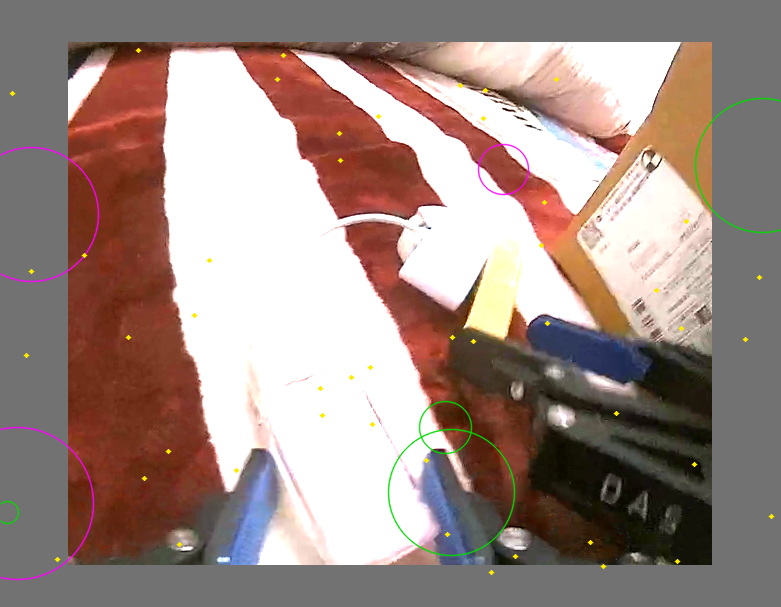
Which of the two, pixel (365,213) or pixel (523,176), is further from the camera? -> Pixel (523,176)
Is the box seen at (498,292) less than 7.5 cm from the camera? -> No
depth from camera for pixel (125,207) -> About 16.1 cm
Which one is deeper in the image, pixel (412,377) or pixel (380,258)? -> Pixel (380,258)
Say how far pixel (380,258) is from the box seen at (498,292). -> About 5.4 cm
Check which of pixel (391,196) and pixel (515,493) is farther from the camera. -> Pixel (391,196)
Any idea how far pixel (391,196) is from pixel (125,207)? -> About 13.6 cm
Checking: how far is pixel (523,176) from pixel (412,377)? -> About 23.1 cm
